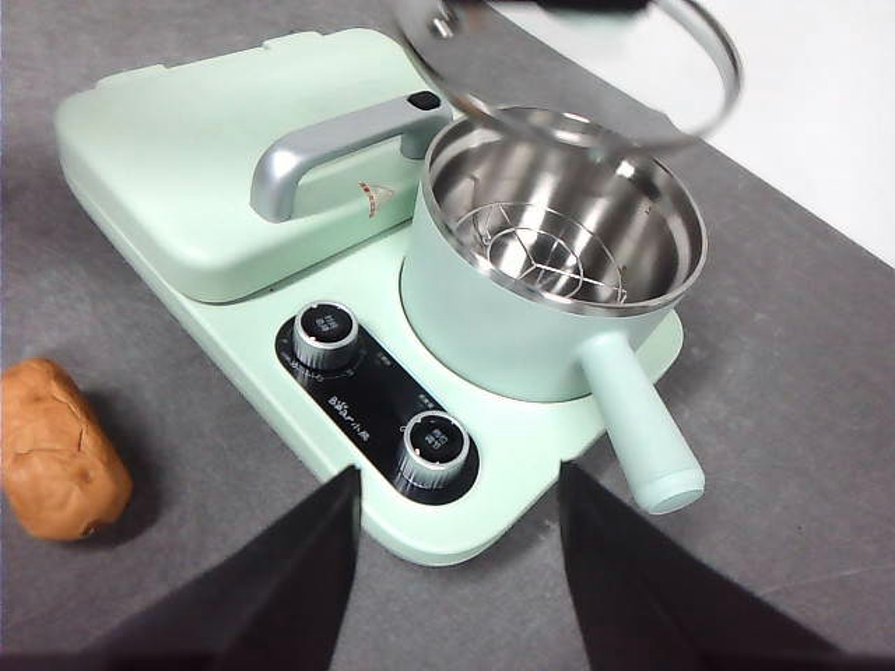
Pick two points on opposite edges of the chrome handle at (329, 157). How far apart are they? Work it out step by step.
Actual span ≈ 12.7 cm
Endpoints: (250, 194), (443, 105)
Span in the image = √((443 - 250)² + (194 - 105)²) = 213 px
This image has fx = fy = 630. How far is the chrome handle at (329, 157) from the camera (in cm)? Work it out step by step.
Depth = focal length × actual span / span in the image = 630 × 12.7 / 213 = 37.6 cm
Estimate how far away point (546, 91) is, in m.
0.701
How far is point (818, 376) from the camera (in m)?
0.515
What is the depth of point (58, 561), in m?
0.305
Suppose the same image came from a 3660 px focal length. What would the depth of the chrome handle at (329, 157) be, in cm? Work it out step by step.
Depth = focal length × actual span / span in the image = 3660 × 12.7 / 213 = 218.2 cm
